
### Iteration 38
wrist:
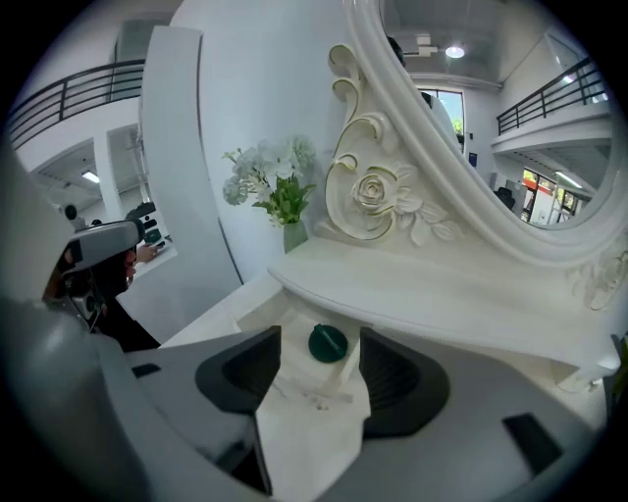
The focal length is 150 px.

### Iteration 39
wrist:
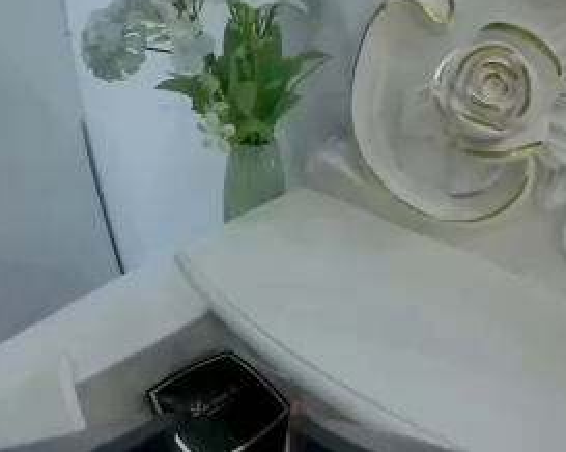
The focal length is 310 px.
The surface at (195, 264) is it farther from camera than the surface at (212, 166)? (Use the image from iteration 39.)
no

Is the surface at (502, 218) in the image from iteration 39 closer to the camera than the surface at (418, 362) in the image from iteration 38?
no

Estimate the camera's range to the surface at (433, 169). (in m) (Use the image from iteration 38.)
0.134

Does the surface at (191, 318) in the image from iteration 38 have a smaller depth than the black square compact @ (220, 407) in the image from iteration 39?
no

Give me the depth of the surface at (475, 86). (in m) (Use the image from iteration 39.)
0.141

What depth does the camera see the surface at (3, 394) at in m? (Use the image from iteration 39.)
0.158

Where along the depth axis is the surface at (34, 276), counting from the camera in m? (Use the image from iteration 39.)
0.609

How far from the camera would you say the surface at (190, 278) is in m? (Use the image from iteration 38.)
0.593

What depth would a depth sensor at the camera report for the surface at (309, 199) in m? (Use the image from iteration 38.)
0.285

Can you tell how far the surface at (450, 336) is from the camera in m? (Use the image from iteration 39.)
0.136

